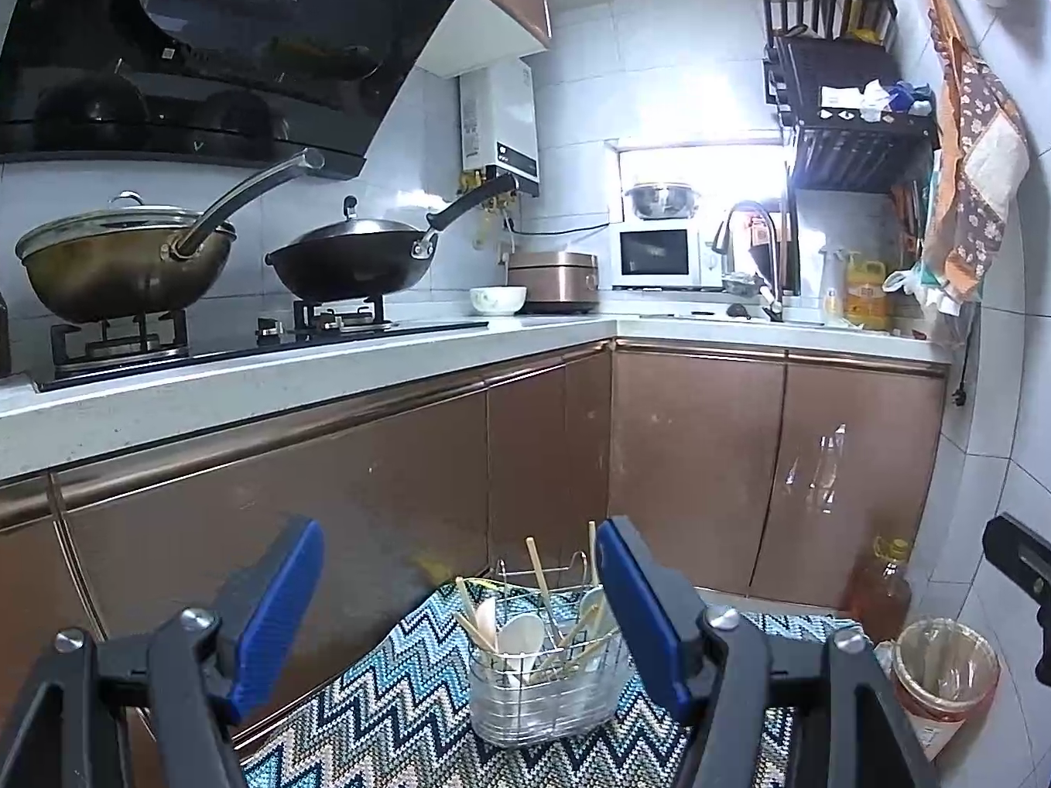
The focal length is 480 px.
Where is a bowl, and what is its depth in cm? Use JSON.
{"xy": [498, 299], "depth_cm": 143.0}
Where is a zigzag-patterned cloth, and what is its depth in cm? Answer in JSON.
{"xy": [434, 782], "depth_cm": 31.1}
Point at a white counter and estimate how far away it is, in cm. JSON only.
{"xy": [236, 385], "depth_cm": 37.0}
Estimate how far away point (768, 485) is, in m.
0.98
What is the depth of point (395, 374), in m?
0.53
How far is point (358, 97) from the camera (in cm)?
91.1
